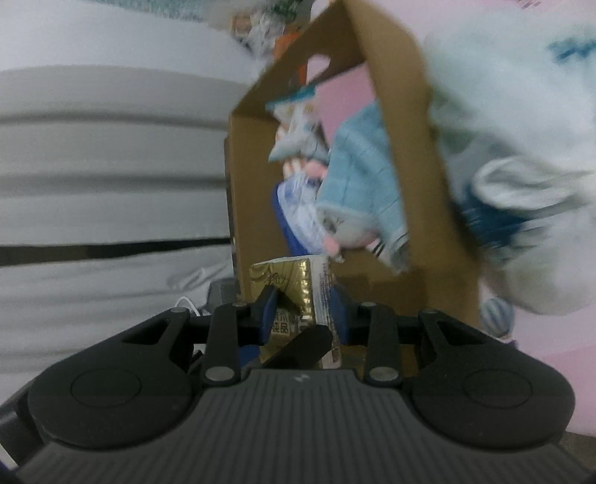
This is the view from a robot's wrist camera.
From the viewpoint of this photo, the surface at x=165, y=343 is 66 millimeters away.
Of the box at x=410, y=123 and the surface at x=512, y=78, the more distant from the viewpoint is the box at x=410, y=123.
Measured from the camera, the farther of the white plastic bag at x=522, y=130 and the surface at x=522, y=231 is the surface at x=522, y=231.
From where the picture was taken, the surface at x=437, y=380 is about 51 millimeters away.
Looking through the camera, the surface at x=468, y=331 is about 70 millimeters away.
